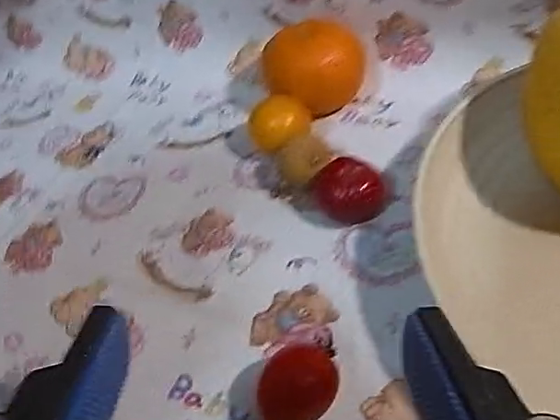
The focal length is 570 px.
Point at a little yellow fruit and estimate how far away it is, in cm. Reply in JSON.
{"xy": [278, 121], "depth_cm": 24.7}
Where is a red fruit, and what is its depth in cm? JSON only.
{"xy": [349, 187], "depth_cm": 21.5}
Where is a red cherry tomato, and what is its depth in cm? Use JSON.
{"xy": [297, 385], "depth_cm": 15.7}
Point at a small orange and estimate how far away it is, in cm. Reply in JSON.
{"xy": [312, 65], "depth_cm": 25.5}
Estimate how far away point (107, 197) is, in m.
0.267
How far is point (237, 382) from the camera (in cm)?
18.1
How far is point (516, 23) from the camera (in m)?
0.240
